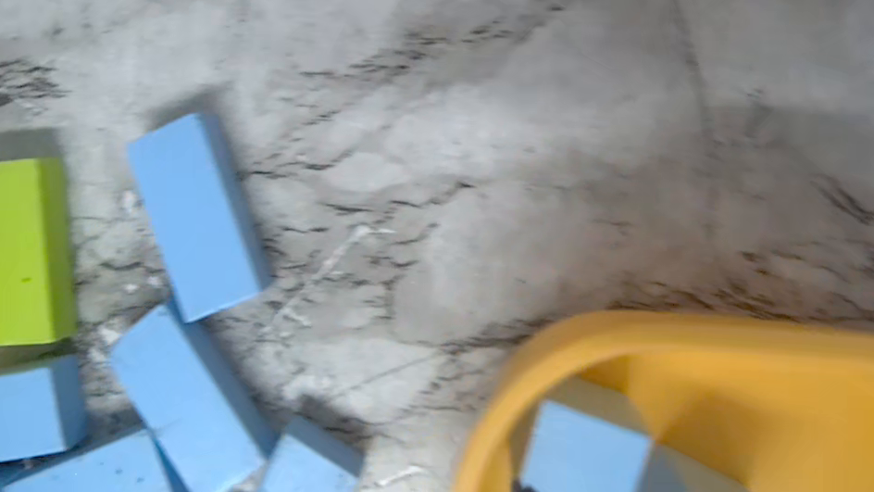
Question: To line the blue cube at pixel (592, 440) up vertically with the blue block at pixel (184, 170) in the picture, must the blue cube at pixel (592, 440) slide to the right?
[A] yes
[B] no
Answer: [B] no

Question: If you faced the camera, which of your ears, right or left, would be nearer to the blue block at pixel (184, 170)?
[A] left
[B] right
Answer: [B] right

